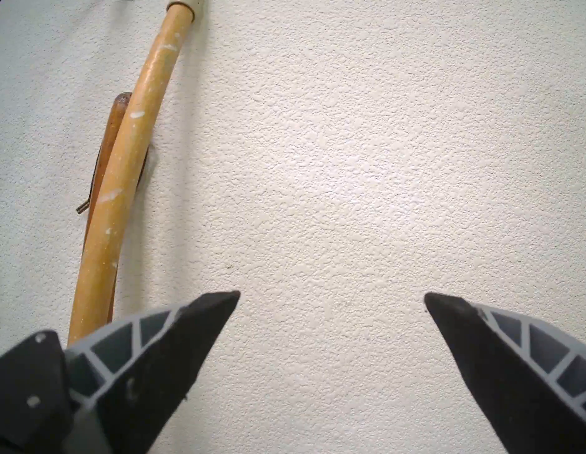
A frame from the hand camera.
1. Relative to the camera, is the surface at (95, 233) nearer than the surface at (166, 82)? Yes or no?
yes
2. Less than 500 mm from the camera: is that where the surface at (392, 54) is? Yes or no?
yes
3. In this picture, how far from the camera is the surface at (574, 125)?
236 mm
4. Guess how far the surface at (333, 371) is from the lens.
263 mm
